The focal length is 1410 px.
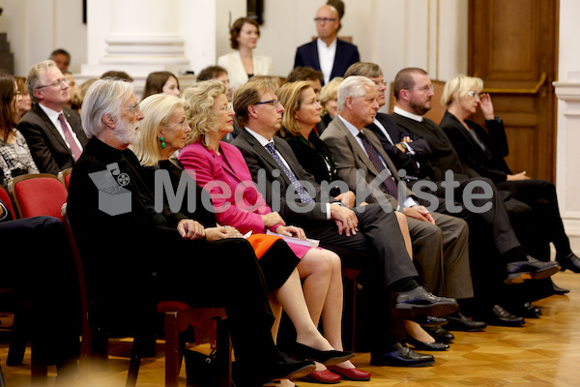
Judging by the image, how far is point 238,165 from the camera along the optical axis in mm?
6346

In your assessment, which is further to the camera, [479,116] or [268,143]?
[479,116]

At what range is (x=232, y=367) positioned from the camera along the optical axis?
5.35 metres

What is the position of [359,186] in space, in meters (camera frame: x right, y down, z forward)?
(0.36, -0.04, 7.43)

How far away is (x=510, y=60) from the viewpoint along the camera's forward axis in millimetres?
13642

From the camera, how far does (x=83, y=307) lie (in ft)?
16.9

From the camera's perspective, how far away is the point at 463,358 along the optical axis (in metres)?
6.72

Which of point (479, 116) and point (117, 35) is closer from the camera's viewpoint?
point (117, 35)

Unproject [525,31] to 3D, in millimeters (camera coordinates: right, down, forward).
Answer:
(2265, -1558, 13552)

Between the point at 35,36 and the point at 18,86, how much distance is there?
7998 millimetres

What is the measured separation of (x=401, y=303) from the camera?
247 inches

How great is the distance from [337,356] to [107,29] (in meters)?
6.59

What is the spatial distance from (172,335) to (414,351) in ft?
6.69

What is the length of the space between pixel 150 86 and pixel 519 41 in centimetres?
543

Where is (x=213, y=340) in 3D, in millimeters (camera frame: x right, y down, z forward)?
(-313, 597, 5746)

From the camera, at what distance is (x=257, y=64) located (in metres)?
12.5

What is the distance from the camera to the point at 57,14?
16.1 m

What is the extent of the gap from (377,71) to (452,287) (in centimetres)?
182

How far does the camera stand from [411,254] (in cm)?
696

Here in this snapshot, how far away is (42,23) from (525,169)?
5797 mm

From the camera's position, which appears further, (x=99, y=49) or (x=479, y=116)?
(x=479, y=116)

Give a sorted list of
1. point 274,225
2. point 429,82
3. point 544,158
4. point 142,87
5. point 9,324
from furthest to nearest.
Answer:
point 544,158 → point 142,87 → point 429,82 → point 9,324 → point 274,225

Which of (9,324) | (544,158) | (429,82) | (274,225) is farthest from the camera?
(544,158)
